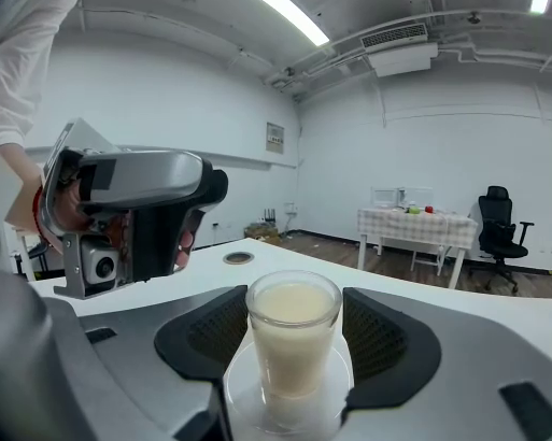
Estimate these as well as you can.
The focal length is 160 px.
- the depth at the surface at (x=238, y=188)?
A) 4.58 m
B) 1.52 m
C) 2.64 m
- C)
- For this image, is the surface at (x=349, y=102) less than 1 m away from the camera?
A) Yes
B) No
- B)
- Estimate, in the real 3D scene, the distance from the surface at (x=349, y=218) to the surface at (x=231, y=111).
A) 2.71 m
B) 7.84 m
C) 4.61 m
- A)
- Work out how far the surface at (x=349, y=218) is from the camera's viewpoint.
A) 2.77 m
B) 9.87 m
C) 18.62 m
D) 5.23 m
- A)
